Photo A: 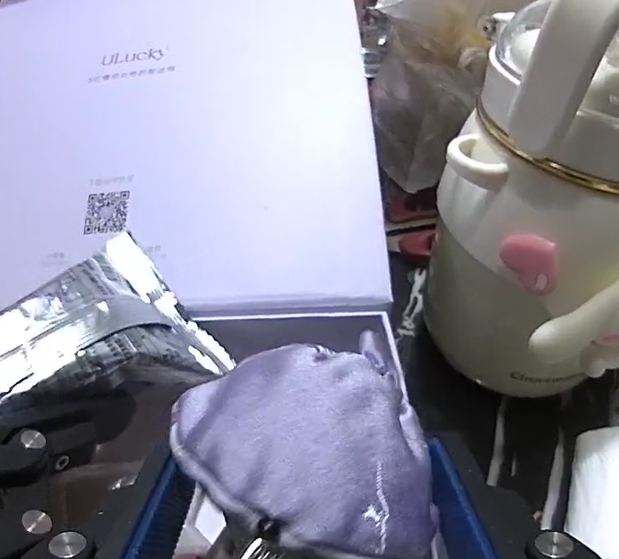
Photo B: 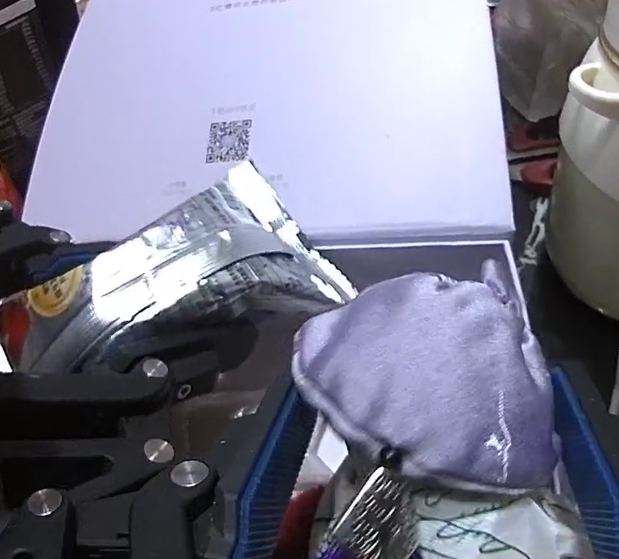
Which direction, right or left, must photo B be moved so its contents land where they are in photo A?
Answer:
left
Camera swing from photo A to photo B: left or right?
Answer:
left
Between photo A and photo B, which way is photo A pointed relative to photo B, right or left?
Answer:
right
